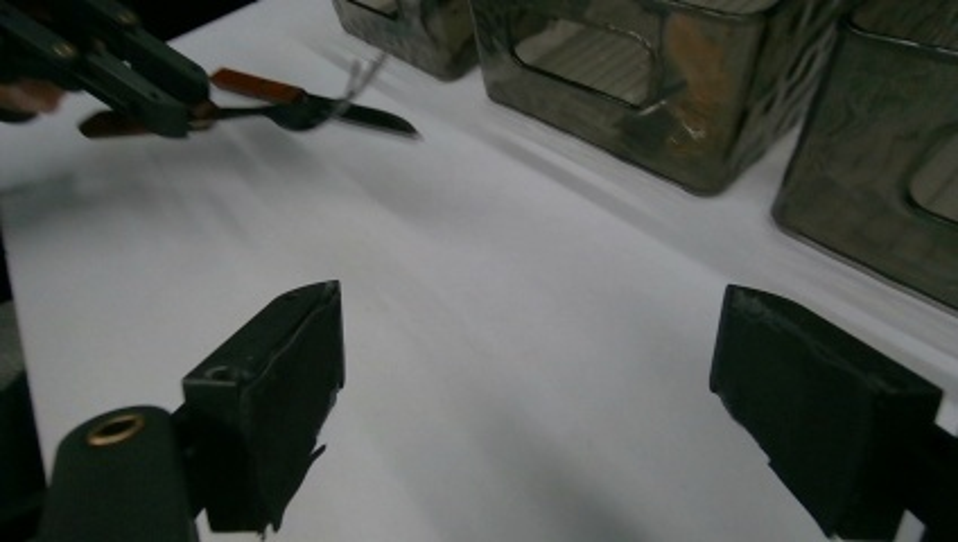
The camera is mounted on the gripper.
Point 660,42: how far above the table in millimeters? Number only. 61
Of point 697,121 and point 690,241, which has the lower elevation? point 690,241
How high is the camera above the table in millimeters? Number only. 157
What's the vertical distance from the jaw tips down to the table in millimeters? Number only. 66
